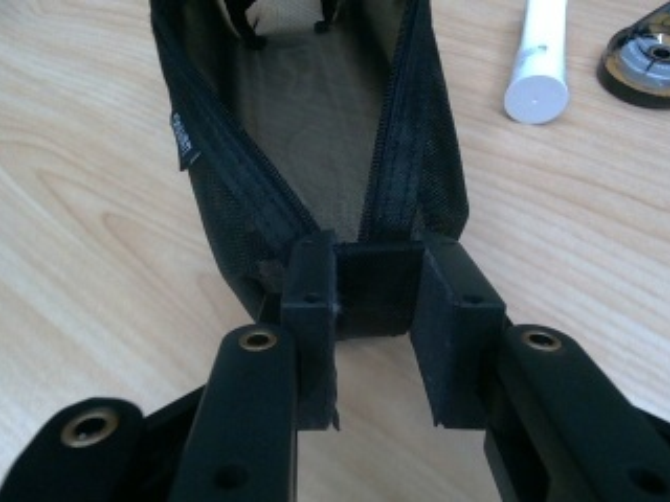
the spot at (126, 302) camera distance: 6.9 in
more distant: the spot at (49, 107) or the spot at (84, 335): the spot at (49, 107)
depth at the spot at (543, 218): 7.4 in
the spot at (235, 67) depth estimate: 9.4 in
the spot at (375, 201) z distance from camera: 4.4 in
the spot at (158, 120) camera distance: 9.2 in
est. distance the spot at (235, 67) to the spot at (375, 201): 6.5 in
